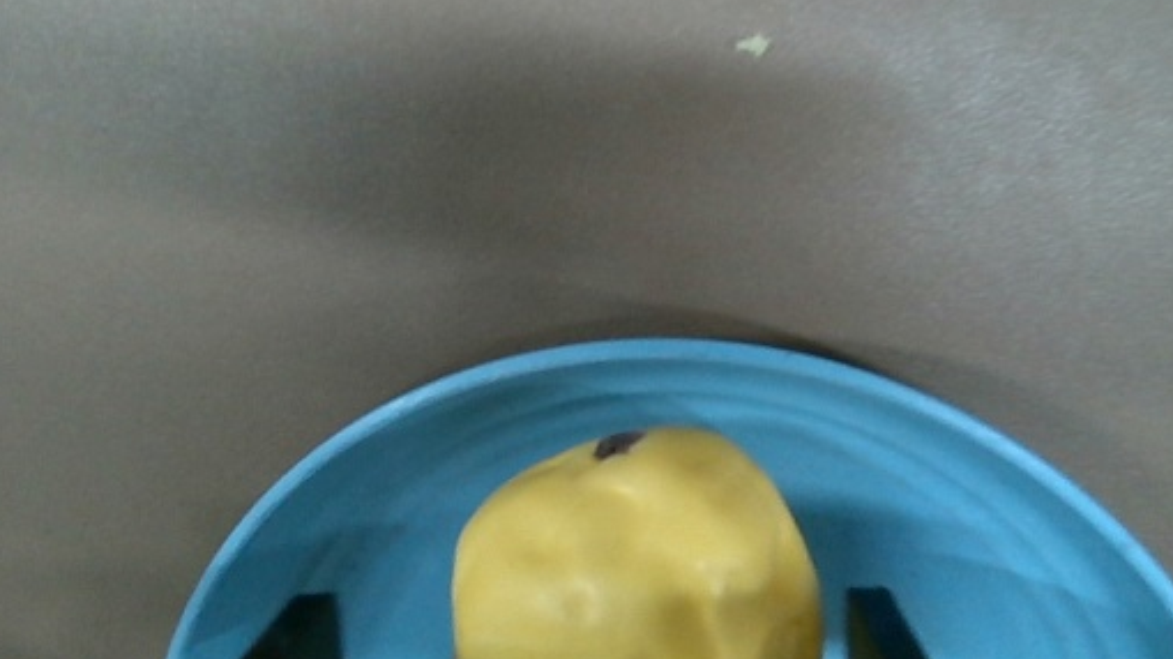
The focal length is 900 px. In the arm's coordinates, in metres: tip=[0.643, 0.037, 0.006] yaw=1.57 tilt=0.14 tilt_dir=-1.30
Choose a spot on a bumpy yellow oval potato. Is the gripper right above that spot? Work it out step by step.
Bumpy yellow oval potato: pixel (639, 607)
Spot straight below the gripper: (594, 613)
Offset right in the image ≈ 0.014 m
Offset up in the image ≈ 0.023 m
Image right, in the arm's axes = (cos(yaw), sin(yaw)) = (cos(1.57), sin(1.57)) = (0.001, 1.000)
Image up, in the arm's axes = (-sin(yaw), cos(yaw)) = (-1.000, 0.001)
Move = offset right × image right + offset up × image up = 0.014 × (0.001, 1.000) + 0.023 × (-1.000, 0.001) = (-0.023, 0.014) m
Target = tip + move = (0.643, 0.037) + (-0.023, 0.014) = (0.620, 0.051) m
Length of the move = √((-0.023)² + 0.014²) = 0.027 m
Lined up (within 0.02 m)? 0.027 ≥ 0.02, so no
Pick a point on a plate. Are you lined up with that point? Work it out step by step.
Plate: pixel (1024, 586)
Spot straight below the gripper: (594, 613)
Offset right in the image ≈ 0.074 m
Offset up in the image ≈ 0.011 m
Image right, in the arm's axes = (cos(yaw), sin(yaw)) = (cos(1.57), sin(1.57)) = (0.001, 1.000)
Image up, in the arm's axes = (-sin(yaw), cos(yaw)) = (-1.000, 0.001)
Move = offset right × image right + offset up × image up = 0.074 × (0.001, 1.000) + 0.011 × (-1.000, 0.001) = (-0.011, 0.074) m
Target = tip + move = (0.643, 0.037) + (-0.011, 0.074) = (0.632, 0.111) m
Length of the move = √((-0.011)² + 0.074²) = 0.075 m
Lined up (within 0.02 m)? 0.075 ≥ 0.02, so no
